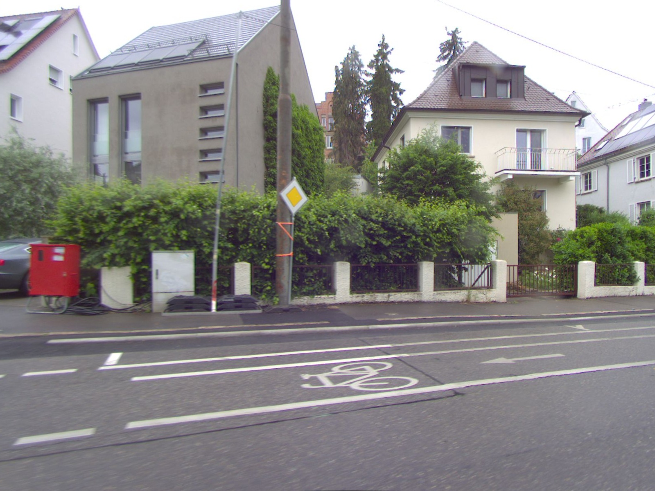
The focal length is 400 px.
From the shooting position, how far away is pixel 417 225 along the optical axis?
1061 centimetres

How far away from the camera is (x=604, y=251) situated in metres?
13.4

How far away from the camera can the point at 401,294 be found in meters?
10.5

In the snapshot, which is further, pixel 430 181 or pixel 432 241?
pixel 430 181

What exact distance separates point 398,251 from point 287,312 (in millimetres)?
3525

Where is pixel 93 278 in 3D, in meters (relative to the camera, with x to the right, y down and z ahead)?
(-4.96, 0.67, 8.89)

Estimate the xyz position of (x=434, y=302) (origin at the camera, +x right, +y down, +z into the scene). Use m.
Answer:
(2.91, 1.47, 10.69)

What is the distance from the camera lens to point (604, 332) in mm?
7091

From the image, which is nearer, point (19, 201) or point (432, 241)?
point (432, 241)

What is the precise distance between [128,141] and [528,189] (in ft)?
61.4

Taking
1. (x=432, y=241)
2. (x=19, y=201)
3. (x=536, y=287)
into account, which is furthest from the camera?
(x=536, y=287)

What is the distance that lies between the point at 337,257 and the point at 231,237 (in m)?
2.69

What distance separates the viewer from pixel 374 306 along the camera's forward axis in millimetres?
9953

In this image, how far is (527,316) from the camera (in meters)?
8.68

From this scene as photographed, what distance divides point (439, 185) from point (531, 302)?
5306 millimetres

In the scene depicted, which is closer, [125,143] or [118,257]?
[118,257]

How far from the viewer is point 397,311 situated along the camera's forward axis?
28.8 feet

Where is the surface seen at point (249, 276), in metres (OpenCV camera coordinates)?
(-1.80, 0.70, 9.49)

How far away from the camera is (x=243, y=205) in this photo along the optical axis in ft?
31.4

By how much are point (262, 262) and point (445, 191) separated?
7.46 metres

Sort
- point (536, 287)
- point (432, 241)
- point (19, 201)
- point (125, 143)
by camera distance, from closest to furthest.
point (432, 241) < point (19, 201) < point (536, 287) < point (125, 143)

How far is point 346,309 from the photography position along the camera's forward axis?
32.2ft

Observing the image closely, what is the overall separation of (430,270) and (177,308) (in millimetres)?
6424
